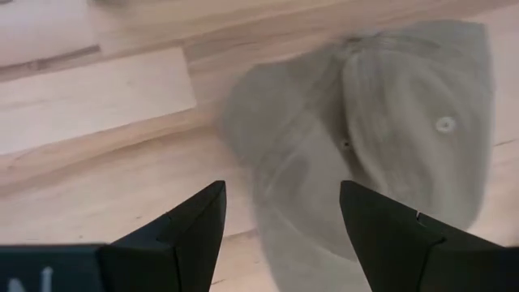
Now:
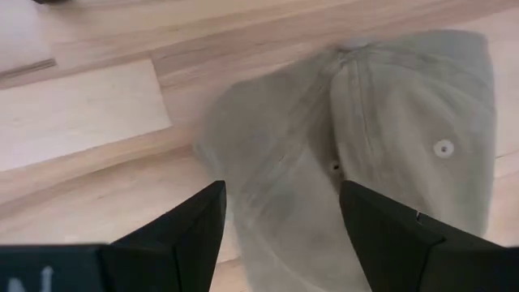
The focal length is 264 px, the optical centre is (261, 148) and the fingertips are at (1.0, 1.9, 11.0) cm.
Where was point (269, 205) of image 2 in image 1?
[284, 175]
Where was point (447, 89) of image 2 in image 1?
[448, 72]
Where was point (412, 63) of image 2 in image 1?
[417, 50]
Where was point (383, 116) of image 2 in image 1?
[390, 96]
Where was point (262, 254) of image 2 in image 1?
[277, 223]
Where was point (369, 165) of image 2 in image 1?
[377, 141]
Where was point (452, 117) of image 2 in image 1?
[452, 96]
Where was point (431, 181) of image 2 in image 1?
[433, 153]
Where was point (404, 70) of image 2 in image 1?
[409, 56]
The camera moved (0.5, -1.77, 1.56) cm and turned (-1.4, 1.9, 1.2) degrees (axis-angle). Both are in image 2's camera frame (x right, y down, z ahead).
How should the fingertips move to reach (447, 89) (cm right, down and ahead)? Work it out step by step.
Same point in image 1: (448, 72)
Lens distortion: small
With the camera's turn undone = (448, 72) rotated by (1.4, -1.9, -1.2) degrees = (435, 63)
Shift in y = 63 - 89 = -26 px
Pixels from centre = 63 - 148 = -85 px
Depth = (focal length · move down - pixels from centre · move ahead) / shift = (264 · (-1.77) - (-85) · 1.56) / (-26) = (-467.28 - (-132.6)) / (-26) = -334.68 / (-26) = 12.9 cm
Right of the camera = (x - centre x) · depth / focal length = (447 - 261) · 12.9 / 264 = 9.1 cm
Down from the camera = (y - centre y) · depth / focal length = (89 - 148) · 12.9 / 264 = -2.9 cm
Offset = (right, down, depth) - fingertips = (9.1, -2.9, 12.9) - (1.0, 1.9, 11.0) = (8.1, -4.8, 1.9) cm
Would closing now pinch that exact spot? no
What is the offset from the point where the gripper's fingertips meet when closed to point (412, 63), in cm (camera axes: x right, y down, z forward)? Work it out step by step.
Same point in image 1: (417, 50)
Lens distortion: small
With the camera's turn undone = (417, 50) rotated by (1.4, -1.9, -1.2) degrees = (405, 41)
Shift in y = 41 - 63 = -22 px
Pixels from centre = 41 - 148 = -107 px
Depth = (focal length · move down - pixels from centre · move ahead) / shift = (264 · (-1.77) - (-107) · 1.56) / (-22) = (-467.28 - (-166.92)) / (-22) = -300.36 / (-22) = 13.7 cm
Right of the camera = (x - centre x) · depth / focal length = (412 - 261) · 13.7 / 264 = 7.8 cm
Down from the camera = (y - centre y) · depth / focal length = (63 - 148) · 13.7 / 264 = -4.4 cm
Offset = (right, down, depth) - fingertips = (7.8, -4.4, 13.7) - (1.0, 1.9, 11.0) = (6.8, -6.3, 2.7) cm
Would closing now pinch that exact spot? no
